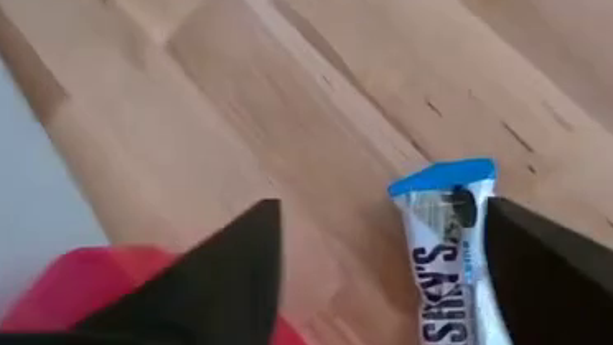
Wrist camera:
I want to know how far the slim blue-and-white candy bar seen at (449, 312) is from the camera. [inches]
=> 6.4 inches
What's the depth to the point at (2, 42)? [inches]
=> 9.7 inches
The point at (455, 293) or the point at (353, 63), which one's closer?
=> The point at (455, 293)
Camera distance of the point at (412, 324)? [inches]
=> 7.0 inches
